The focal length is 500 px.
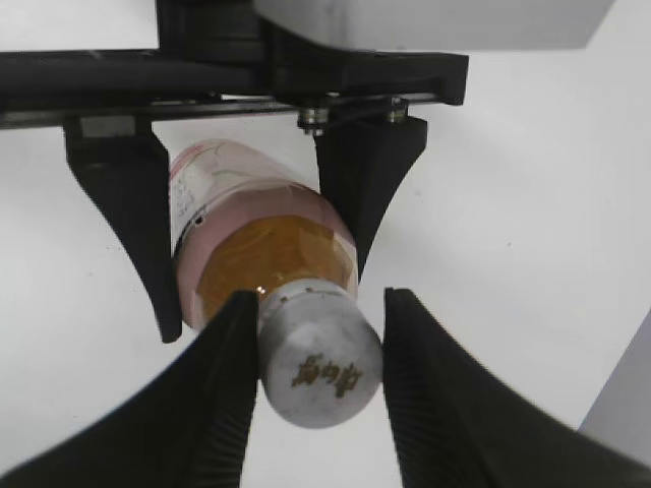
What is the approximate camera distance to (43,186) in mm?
288

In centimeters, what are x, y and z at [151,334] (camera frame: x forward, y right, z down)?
(32.8, -11.5, 7.2)

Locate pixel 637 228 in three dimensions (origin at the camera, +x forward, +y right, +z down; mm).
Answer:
(430, 264, 3)

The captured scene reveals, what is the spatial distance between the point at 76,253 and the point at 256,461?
19.8 cm

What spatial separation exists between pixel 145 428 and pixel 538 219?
1.257 ft

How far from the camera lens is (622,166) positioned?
1.345ft

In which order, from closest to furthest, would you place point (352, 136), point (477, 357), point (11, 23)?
point (352, 136)
point (11, 23)
point (477, 357)

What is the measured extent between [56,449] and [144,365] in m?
0.288

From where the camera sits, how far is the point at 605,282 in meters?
0.433

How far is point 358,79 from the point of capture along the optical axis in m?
0.150

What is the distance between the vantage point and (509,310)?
411 mm

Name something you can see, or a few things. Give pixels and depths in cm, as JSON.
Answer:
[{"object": "white cap", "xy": [320, 370], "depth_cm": 11.2}]

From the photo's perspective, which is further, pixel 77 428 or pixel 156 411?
pixel 77 428

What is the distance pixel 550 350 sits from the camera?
43.3 cm

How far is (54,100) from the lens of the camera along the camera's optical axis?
5.09 inches

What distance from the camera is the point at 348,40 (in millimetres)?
76

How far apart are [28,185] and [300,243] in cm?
21.5

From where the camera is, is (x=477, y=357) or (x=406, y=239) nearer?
(x=406, y=239)
